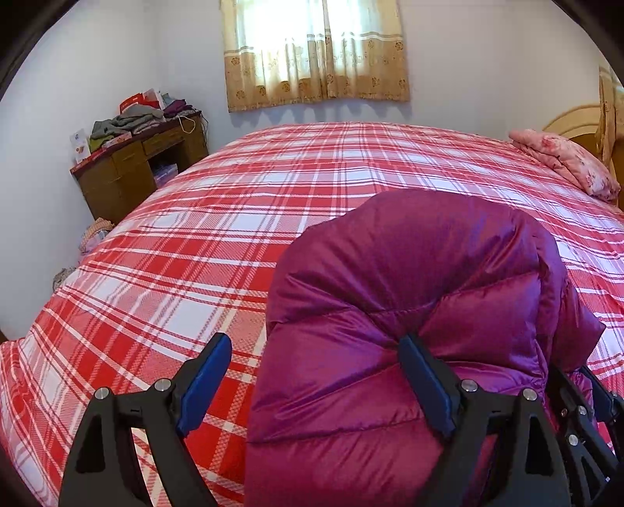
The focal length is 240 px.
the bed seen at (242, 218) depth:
13.3 inches
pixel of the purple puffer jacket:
(410, 296)
